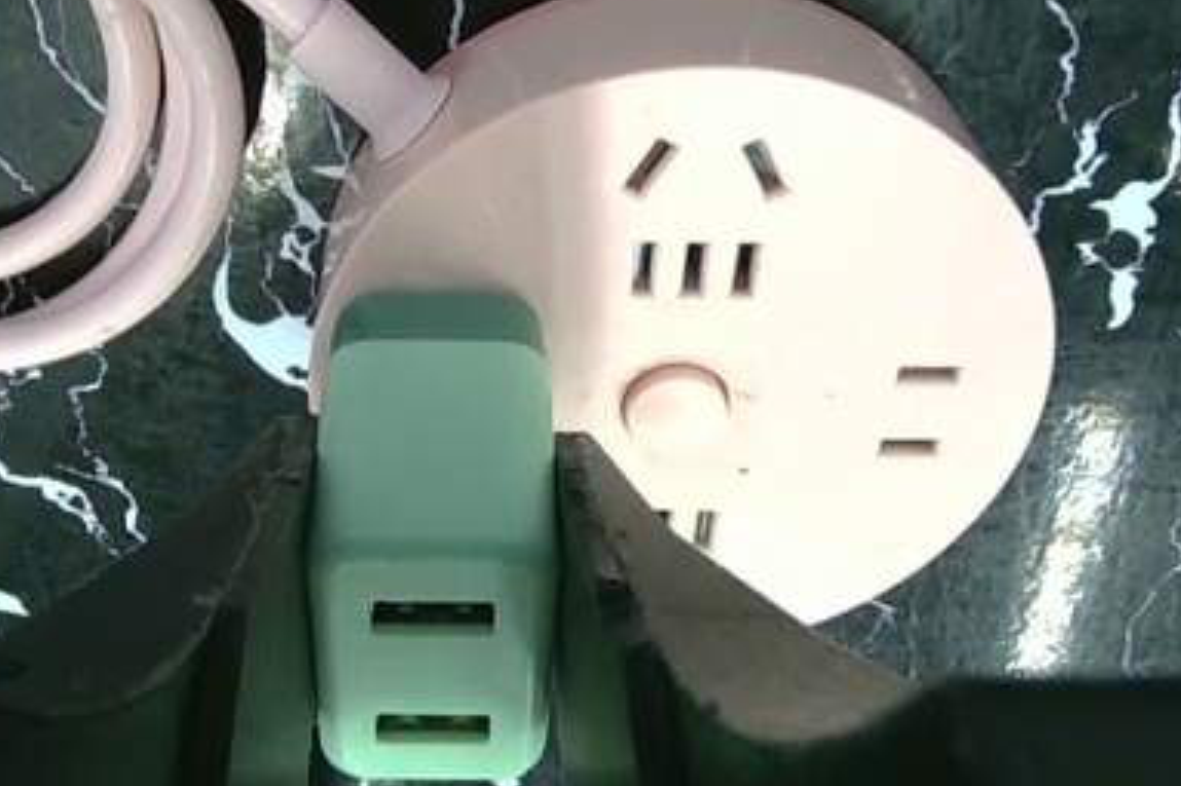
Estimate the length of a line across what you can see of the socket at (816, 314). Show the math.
Real span ~ 9.2 cm
Endpoints: (416, 142), (1039, 410)
Span in pixels = sqrt((1039 - 416)**2 + (410 - 142)**2) = 678 px
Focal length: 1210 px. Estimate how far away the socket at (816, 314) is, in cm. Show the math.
Distance = focal length * real span / span in pixels = 1210 * 9.2 / 678 = 16.4 cm
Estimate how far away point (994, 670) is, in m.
0.24
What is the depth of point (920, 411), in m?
0.16
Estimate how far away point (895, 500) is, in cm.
17.1
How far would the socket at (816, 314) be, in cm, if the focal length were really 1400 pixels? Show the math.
Distance = focal length * real span / span in pixels = 1400 * 9.2 / 678 = 19.0 cm
